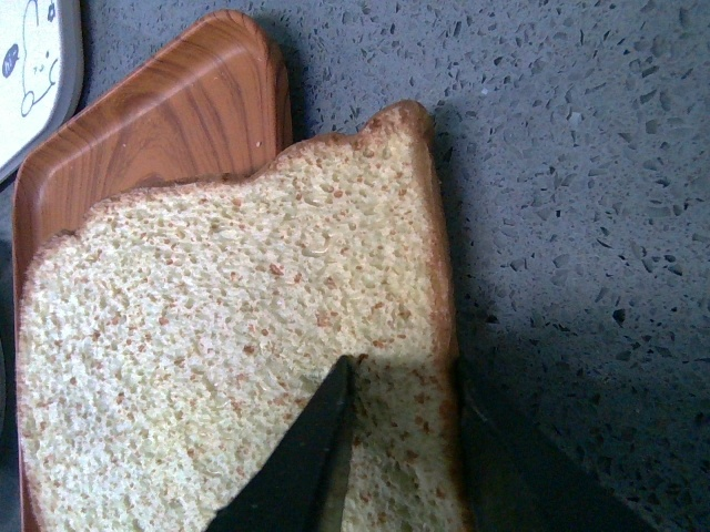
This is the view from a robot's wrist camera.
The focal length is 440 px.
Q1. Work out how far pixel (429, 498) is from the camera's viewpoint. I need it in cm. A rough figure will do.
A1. 9 cm

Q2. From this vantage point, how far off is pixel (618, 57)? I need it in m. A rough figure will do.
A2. 0.09 m

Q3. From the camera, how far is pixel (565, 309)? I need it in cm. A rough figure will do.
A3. 9 cm

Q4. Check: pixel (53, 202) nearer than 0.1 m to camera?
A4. no

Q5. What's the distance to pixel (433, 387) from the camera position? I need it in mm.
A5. 89 mm

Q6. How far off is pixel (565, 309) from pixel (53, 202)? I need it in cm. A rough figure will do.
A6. 27 cm

